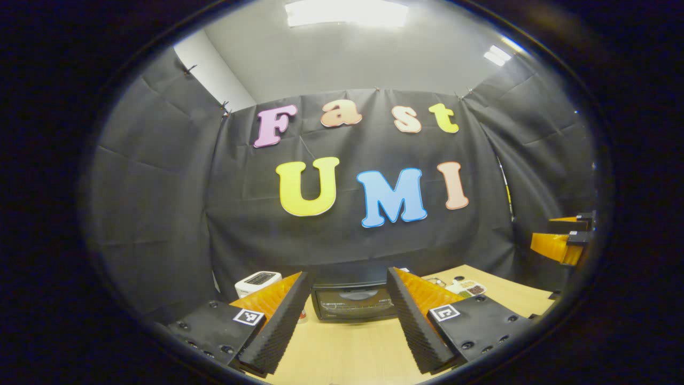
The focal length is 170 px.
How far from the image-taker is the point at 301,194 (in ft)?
2.817

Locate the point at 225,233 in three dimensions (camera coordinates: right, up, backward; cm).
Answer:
(-67.4, -24.3, -79.8)

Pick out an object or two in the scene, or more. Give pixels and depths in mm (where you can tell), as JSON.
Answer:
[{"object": "black electric oven", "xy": [352, 302], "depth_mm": 439}, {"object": "wooden table", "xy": [347, 352]}]

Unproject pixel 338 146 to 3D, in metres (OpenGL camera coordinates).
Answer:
(-0.019, 0.313, -0.905)

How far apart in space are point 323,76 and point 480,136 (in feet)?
6.468

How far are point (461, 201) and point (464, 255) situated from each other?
369mm

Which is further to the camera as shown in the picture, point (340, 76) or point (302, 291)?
point (340, 76)

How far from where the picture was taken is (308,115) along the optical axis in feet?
3.208

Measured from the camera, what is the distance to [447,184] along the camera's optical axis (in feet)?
2.799

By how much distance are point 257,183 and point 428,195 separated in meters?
0.947

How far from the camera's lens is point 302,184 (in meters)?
0.868

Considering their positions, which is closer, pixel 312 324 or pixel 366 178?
pixel 312 324

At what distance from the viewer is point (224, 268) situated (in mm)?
767

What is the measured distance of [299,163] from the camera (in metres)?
0.880

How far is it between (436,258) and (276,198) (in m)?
0.944

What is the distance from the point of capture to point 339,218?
831mm

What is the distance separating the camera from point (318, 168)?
88.0 centimetres

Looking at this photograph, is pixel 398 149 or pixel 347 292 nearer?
pixel 347 292
